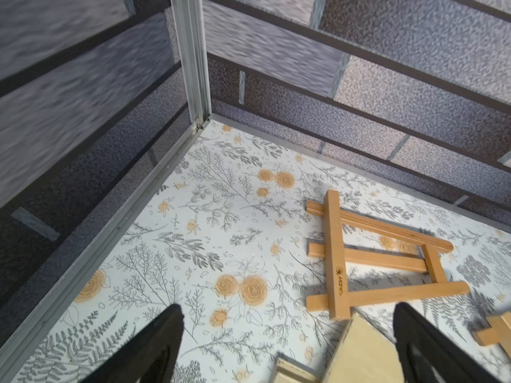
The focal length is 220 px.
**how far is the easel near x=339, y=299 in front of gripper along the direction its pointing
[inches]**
5.2 inches

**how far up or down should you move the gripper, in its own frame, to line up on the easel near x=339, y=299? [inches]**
6.5 inches down

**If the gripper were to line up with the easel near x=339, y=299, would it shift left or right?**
right

